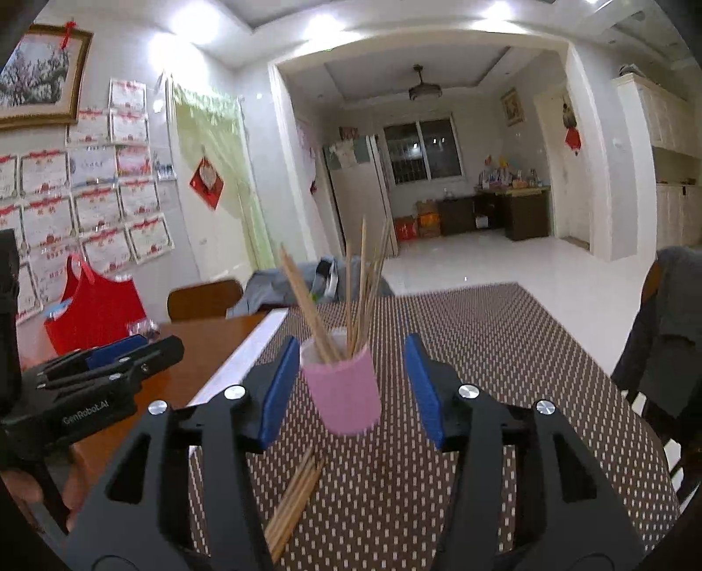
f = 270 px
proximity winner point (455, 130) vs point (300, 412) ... point (300, 412)
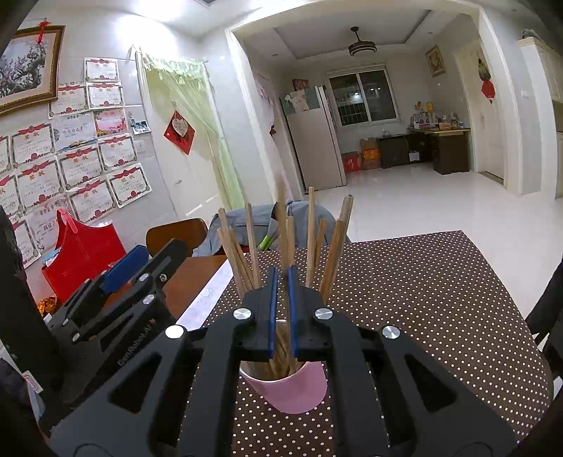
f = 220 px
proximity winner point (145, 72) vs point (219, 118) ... point (145, 72)
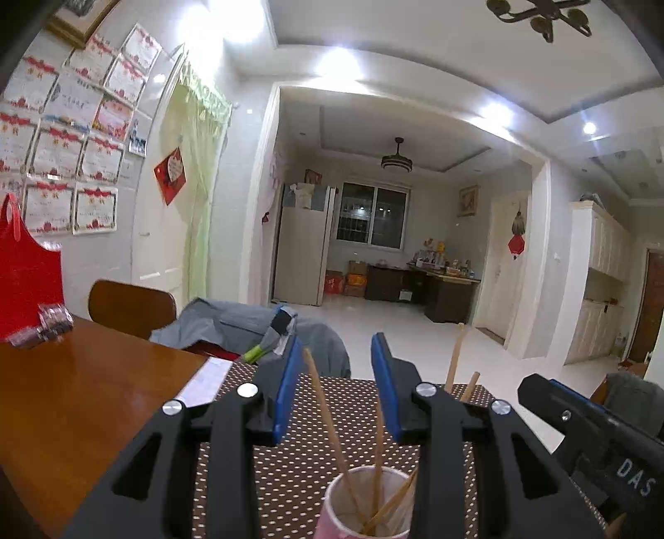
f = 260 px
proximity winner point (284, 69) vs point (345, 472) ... point (345, 472)
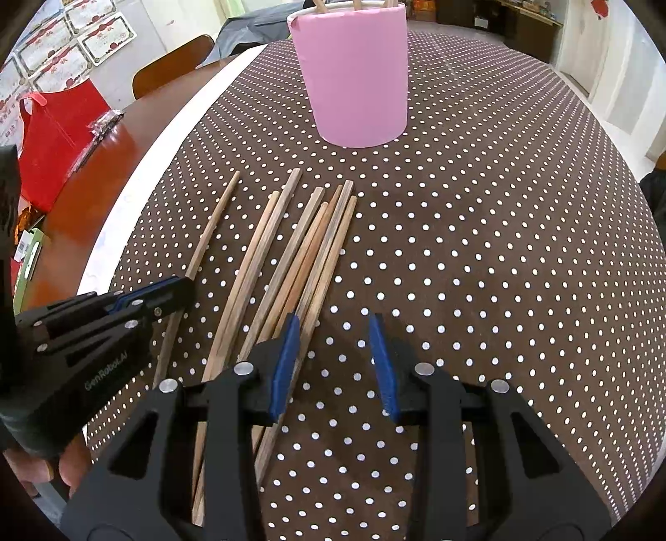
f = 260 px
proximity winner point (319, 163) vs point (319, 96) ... point (319, 96)
